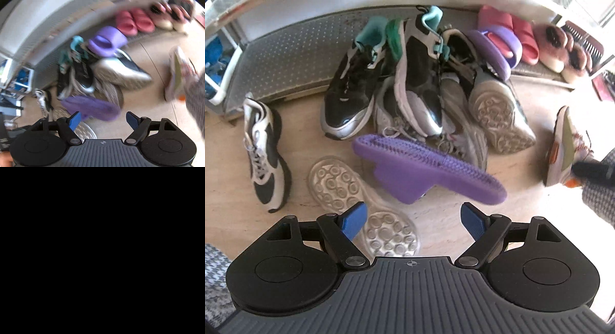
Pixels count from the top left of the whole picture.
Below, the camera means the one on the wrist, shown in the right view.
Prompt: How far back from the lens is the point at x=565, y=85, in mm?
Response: Roughly 520 millimetres from the viewpoint.

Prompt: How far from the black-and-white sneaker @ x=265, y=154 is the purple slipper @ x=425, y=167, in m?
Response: Estimated: 0.315 metres.

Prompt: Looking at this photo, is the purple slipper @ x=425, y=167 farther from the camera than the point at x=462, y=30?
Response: no

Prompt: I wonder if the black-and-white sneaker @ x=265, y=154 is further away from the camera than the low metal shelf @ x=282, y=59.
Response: no

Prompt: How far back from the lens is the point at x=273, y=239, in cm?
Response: Approximately 7.0 centimetres.

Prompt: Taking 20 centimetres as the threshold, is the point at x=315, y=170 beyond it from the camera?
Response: yes

